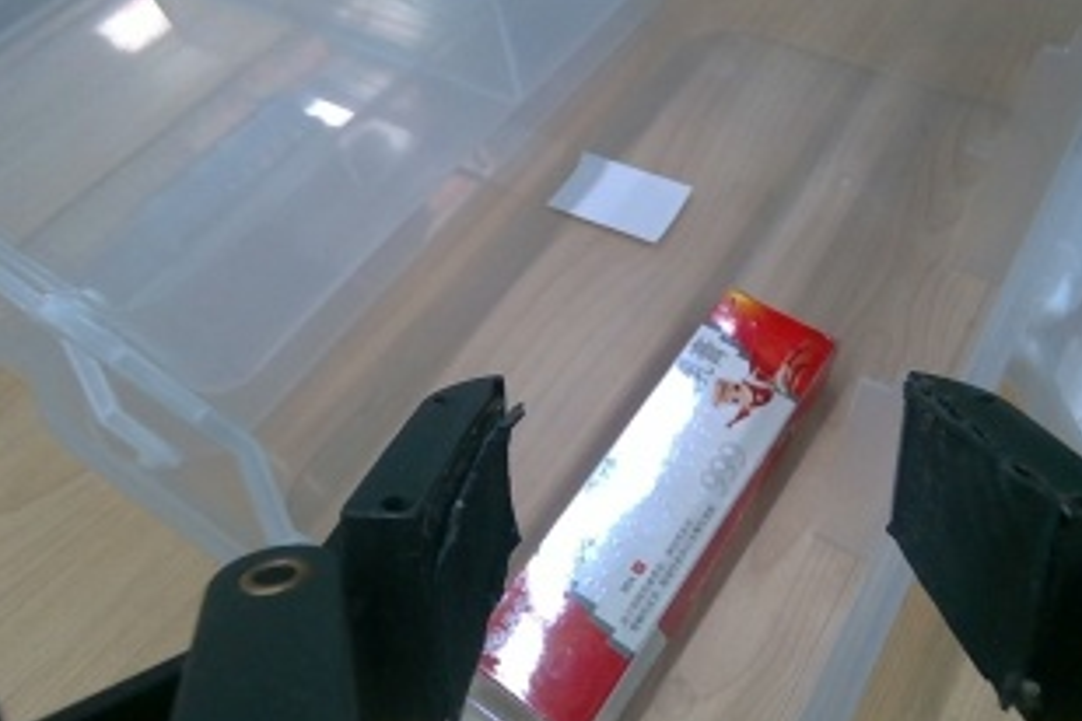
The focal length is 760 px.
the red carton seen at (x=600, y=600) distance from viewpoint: 21 cm.
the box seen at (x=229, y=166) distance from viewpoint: 35 cm.
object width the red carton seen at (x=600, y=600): 4 cm.
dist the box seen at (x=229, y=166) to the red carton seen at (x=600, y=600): 28 cm.
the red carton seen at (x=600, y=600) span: 14 cm.
